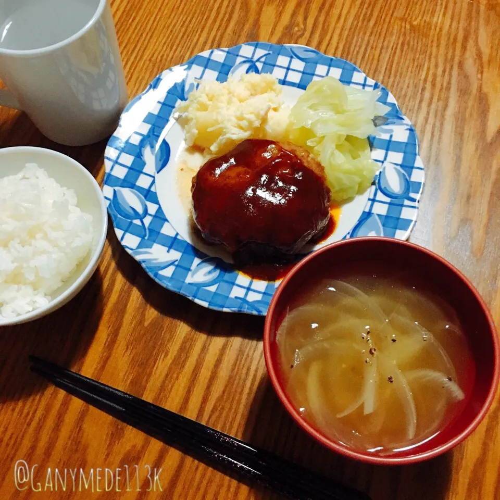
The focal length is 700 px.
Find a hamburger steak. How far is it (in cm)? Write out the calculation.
Pixel: (261, 199)
Endpoints: (193, 207), (329, 193)
Apparent span = sqrt((329 - 193)^2 + (207 - 193)^2) = 137 px
True span ≈ 8.6 cm
Distance = focal length * true span / apparent span = 700 * 8.6 / 137 = 43.9 cm
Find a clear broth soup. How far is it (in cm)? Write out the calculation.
Pixel: (375, 360)
Endpoints: (287, 312), (462, 407)
Apparent span = sqrt((462 - 287)^2 + (407 - 312)^2) = 199 px
True span ≈ 10.5 cm
Distance = focal length * true span / apparent span = 700 * 10.5 / 199 = 36.9 cm
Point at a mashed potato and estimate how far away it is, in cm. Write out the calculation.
Pixel: (234, 112)
Endpoints: (180, 123), (282, 101)
Apparent span = sqrt((282 - 180)^2 + (123 - 101)^2) = 104 px
True span ≈ 7.1 cm
Distance = focal length * true span / apparent span = 700 * 7.1 / 104 = 47.8 cm
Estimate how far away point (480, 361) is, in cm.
36.0
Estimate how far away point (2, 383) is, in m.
0.421
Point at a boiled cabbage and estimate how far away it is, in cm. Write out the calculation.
Pixel: (338, 133)
Endpoints: (322, 78), (354, 195)
Apparent span = sqrt((354 - 322)^2 + (195 - 78)^2) = 121 px
True span ≈ 8.2 cm
Distance = focal length * true span / apparent span = 700 * 8.2 / 121 = 47.4 cm
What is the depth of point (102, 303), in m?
0.442
